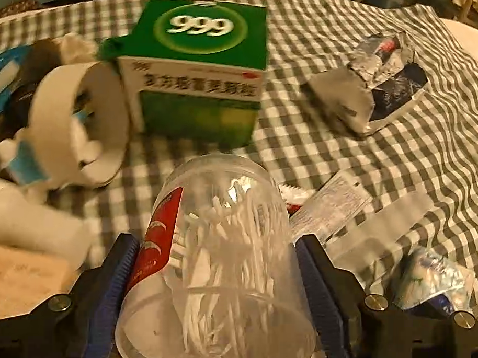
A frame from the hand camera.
Question: Does the stiff medicine box at 192,63 have a width larger than 7 centimetres? Answer yes or no.
Answer: yes

Question: Which has the larger distance to the camera, the stiff medicine box at 192,63 or the white foam tube at 6,74?
Answer: the white foam tube

